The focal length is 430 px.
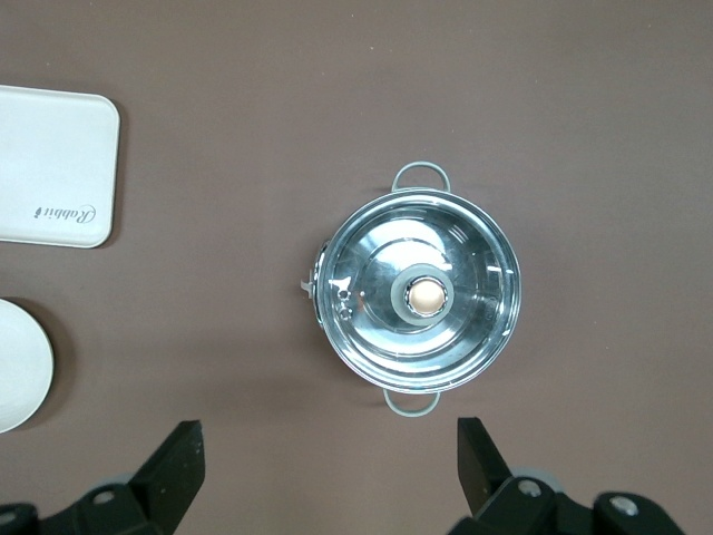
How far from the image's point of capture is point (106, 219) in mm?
622

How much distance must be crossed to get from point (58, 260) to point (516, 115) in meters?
0.706

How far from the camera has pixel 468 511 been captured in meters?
0.649

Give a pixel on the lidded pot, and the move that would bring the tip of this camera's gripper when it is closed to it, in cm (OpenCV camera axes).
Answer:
(420, 297), offset (7.6, -3.0, 29.3)

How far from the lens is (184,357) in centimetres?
63.4

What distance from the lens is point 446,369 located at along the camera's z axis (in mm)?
532

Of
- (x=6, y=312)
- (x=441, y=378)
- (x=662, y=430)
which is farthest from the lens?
(x=662, y=430)

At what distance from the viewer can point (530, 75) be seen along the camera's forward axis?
2.074ft

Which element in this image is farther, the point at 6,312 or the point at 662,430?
the point at 662,430

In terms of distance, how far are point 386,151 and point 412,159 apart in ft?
0.136

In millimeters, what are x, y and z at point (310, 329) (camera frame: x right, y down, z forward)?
(-72, 88, 637)

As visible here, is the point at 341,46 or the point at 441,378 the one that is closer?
the point at 441,378

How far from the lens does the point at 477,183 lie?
2.085 ft

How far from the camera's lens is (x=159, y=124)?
623 millimetres

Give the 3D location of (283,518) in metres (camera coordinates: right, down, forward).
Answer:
(-0.114, 0.375, 0.643)

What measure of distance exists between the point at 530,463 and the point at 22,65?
949mm

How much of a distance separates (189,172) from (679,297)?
754 millimetres

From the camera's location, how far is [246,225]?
2.068 ft
